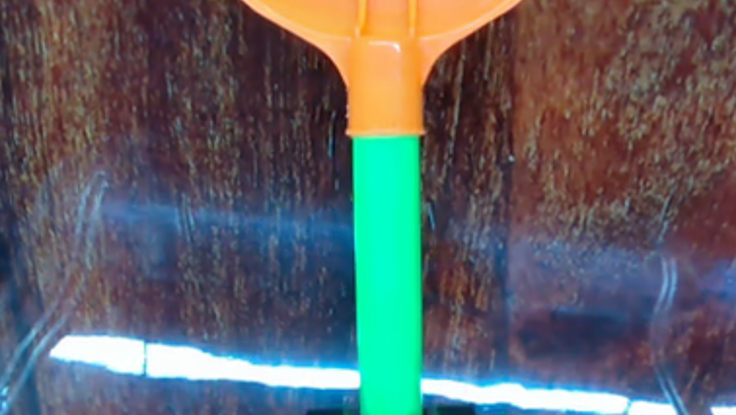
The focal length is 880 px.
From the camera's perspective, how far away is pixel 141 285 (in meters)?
0.343

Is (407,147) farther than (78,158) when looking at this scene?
No

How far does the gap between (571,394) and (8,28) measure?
252 mm

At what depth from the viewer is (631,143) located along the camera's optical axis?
0.986 ft

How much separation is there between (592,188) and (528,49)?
0.188ft

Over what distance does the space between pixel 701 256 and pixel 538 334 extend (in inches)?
2.70

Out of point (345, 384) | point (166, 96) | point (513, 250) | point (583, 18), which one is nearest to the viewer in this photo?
point (583, 18)

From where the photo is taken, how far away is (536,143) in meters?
0.303

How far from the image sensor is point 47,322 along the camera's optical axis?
0.356 meters

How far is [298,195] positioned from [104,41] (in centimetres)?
8.4

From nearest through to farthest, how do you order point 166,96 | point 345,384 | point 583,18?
point 583,18 → point 166,96 → point 345,384

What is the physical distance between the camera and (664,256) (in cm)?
32.3

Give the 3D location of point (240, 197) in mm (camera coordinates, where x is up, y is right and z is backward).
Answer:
(4, -46, -321)

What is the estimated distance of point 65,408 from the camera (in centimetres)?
37.9

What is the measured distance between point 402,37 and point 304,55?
126mm

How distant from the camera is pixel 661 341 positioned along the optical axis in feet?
1.124

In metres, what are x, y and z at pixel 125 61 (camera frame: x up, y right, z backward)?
(0.049, -0.081, -0.297)

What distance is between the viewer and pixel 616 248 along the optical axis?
1.057ft

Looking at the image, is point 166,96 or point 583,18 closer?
point 583,18

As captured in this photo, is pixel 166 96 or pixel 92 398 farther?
pixel 92 398

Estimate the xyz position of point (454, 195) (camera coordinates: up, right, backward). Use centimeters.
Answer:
(0.4, 3.1, -31.5)

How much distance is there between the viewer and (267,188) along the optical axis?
0.317m

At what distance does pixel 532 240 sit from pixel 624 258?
0.114 ft
